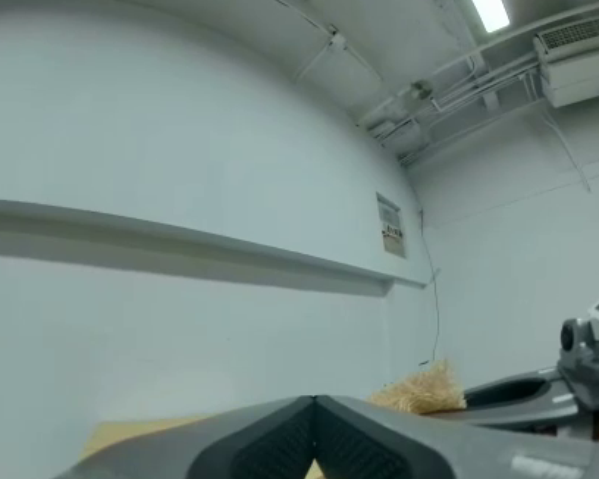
<question>Given point (498,343) and point (486,281), return the one farther from the camera.</question>
<answer>point (486,281)</answer>
<question>is point (212,388) behind point (505,222) depth-wise
(yes/no)</question>
<answer>No</answer>
<question>Is the separation between point (206,266) and the camera under 0.39 meters? (yes/no)</question>
<answer>No</answer>
<question>closer to camera: point (429,288) or point (353,181)?</question>
<answer>point (353,181)</answer>
<question>From point (498,343), how far is point (486,281)? In meters, please.</question>
<answer>0.58</answer>
